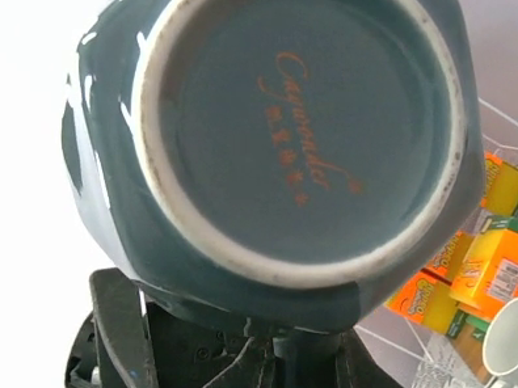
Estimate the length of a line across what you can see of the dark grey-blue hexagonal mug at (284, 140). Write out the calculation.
Real span: about 6.4 cm
Endpoints: (63, 140), (480, 140)
Span in the image = 480 - 63 = 417 px
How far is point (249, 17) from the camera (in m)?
0.070
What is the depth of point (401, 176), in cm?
7.3
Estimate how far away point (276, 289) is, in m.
0.073
